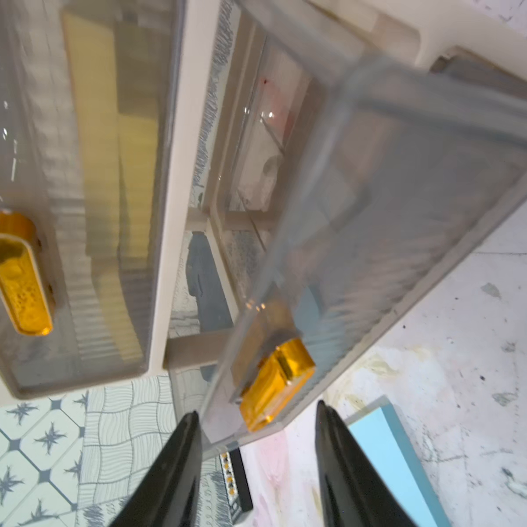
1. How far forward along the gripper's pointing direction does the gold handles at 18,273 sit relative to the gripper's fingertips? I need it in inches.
1.2 inches or so.
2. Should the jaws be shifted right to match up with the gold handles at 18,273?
no
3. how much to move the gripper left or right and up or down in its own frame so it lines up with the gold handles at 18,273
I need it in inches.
The gripper should go 3.4 inches to the left and 1.4 inches up.
